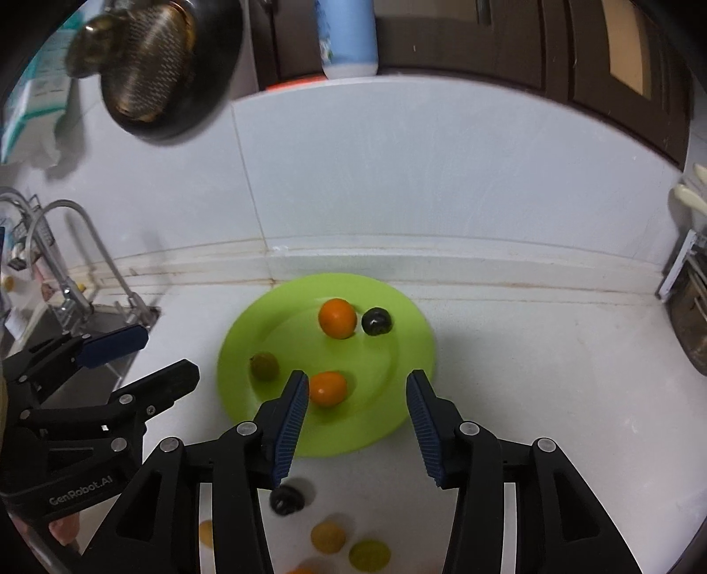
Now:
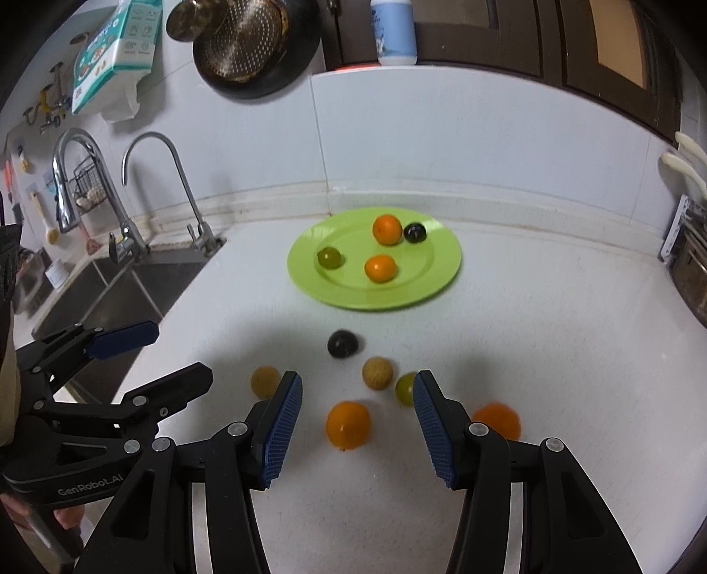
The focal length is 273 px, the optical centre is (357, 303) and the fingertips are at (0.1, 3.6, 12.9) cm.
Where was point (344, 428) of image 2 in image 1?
out of view
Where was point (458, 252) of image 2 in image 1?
[431, 343]
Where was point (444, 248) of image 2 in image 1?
[413, 339]
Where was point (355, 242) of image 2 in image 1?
[299, 331]
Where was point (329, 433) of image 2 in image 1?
out of view
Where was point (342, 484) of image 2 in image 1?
out of view
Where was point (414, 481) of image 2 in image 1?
out of view
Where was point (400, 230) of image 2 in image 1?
[354, 321]
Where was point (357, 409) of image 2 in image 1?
out of view
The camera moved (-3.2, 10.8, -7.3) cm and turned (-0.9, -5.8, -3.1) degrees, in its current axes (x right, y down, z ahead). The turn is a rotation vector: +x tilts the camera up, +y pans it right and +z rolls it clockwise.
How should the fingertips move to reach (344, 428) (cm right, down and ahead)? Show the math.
Same point in image 1: out of view, so can't triangulate
Depth by eye ≈ 17.2 cm
Right of the camera ≈ -0.9 cm
Down from the camera ≈ 8.5 cm
Offset = (right, down, depth) - fingertips = (-0.9, 8.5, 17.2) - (0.1, 3.6, 12.9) = (-1.0, 4.9, 4.3) cm
Between the fingers? no
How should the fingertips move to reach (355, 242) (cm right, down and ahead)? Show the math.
Same point in image 1: (299, 331)
Lens distortion: small
With the camera's turn undone = (299, 331) rotated by (0.9, 5.8, 3.1) degrees = (326, 324)
Shift in y = 324 - 242 = 82 px
Pixels from centre = 324 - 303 = 21 px
Depth = (focal length × move down - pixels from centre × move ahead) / shift = (273 × 10.8 - 21 × (-7.3)) / 82 = (2948.4 - (-153.3)) / 82 = 3101.7 / 82 = 37.8 cm
Right of the camera ≈ -0.3 cm
Down from the camera ≈ -8.7 cm
Offset = (right, down, depth) - fingertips = (-0.3, -8.7, 37.8) - (0.1, 3.6, 12.9) = (-0.4, -12.3, 24.9) cm
Between the fingers? no
